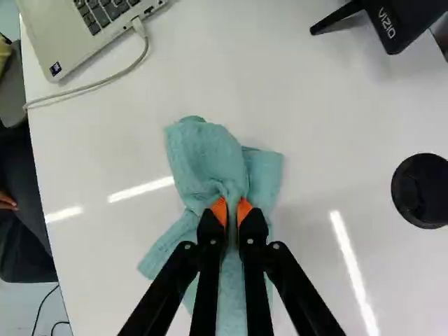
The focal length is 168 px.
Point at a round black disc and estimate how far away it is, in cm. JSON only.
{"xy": [418, 190], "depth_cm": 19.4}
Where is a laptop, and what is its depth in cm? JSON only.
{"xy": [80, 32], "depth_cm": 24.0}
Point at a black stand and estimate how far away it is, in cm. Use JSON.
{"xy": [340, 15], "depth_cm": 19.9}
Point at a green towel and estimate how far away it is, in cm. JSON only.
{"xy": [200, 157], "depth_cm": 16.7}
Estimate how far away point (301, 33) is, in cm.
22.3
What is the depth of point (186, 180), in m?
0.169
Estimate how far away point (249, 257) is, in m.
0.116
